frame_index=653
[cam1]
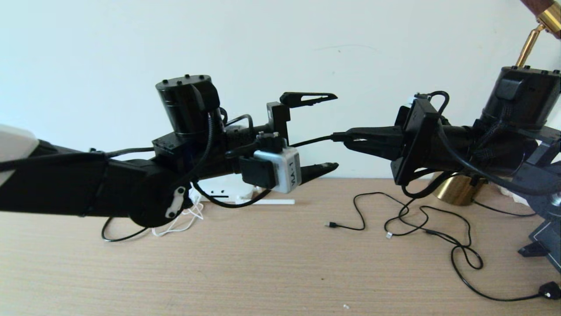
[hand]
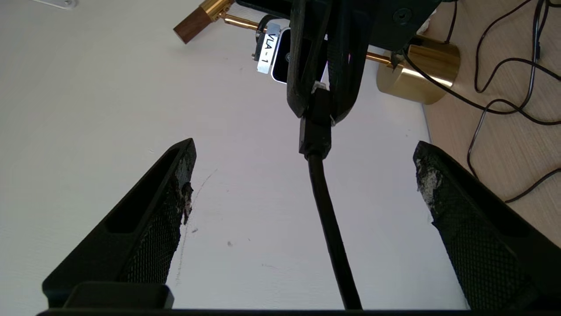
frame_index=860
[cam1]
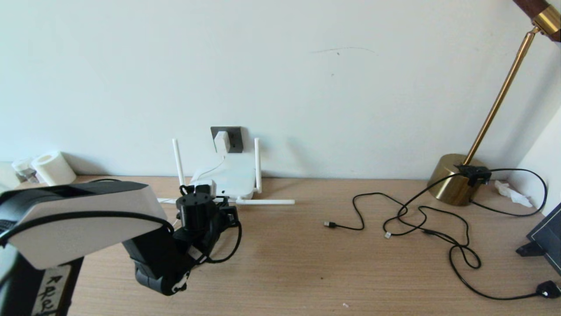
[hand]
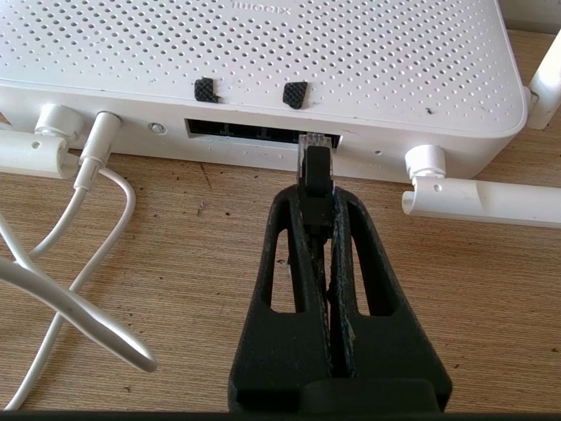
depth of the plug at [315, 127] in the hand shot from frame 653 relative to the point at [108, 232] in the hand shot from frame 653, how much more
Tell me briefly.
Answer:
About 6.3 cm further away.
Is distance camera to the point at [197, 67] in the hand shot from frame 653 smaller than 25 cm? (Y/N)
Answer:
N
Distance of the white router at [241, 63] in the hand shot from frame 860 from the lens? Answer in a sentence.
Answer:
The depth is 13.5 cm.
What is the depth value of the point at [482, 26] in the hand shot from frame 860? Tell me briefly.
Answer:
About 15.0 cm.
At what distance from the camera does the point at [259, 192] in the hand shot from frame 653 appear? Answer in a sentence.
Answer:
It's 42.5 cm away.
